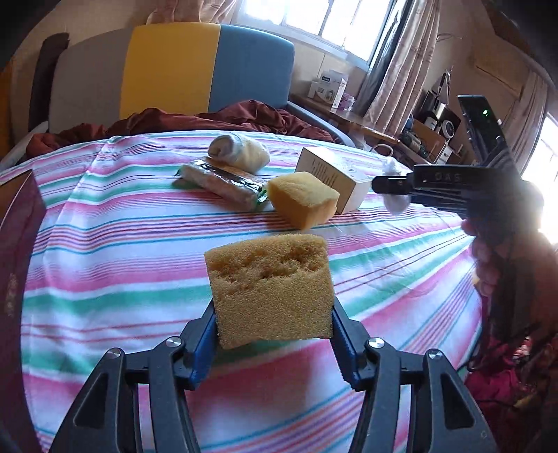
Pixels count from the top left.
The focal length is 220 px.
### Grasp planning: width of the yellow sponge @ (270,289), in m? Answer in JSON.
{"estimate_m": 0.061}

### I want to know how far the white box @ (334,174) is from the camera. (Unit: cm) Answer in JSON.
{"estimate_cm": 25.2}

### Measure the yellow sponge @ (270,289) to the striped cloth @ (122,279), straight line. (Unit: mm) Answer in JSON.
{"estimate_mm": 107}

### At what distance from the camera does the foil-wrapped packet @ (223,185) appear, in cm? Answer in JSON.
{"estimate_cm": 21.1}

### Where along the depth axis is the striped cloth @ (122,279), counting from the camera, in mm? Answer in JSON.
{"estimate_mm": 123}

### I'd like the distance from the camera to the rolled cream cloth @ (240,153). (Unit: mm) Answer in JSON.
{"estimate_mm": 223}

